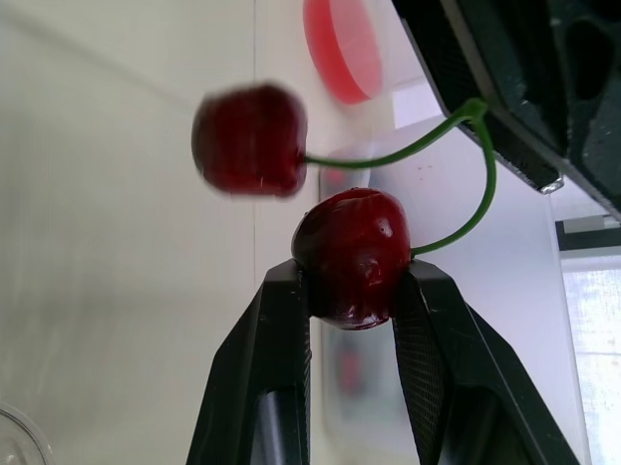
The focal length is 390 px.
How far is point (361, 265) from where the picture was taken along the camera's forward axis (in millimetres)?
84

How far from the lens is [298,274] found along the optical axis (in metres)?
0.09

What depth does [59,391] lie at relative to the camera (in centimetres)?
20.1

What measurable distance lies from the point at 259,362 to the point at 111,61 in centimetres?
25.9

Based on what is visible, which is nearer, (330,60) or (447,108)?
(447,108)

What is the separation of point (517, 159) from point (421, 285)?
0.128 ft

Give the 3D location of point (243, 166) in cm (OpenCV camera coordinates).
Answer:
(-1.5, -1.5, 9.0)

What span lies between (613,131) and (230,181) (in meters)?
0.08

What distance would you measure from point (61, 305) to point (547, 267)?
33.0 centimetres

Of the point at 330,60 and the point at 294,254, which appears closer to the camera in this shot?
the point at 294,254

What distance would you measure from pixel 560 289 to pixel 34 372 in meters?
0.34

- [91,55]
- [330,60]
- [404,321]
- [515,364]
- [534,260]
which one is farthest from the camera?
[330,60]

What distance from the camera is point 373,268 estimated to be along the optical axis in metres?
0.08

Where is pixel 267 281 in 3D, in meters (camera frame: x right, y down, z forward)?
(-0.009, 0.010, 0.082)

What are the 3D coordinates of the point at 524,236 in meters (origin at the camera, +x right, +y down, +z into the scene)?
(0.171, 0.003, 0.308)

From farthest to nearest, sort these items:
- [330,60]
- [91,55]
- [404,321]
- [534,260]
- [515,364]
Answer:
1. [330,60]
2. [534,260]
3. [91,55]
4. [404,321]
5. [515,364]

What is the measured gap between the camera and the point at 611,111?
62mm

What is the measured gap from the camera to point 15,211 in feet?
0.64

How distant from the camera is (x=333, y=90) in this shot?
1.647 feet

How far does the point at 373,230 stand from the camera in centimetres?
8.5

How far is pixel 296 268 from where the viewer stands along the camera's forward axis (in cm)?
9.1

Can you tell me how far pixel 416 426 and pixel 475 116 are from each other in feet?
0.21

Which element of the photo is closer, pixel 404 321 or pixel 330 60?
pixel 404 321
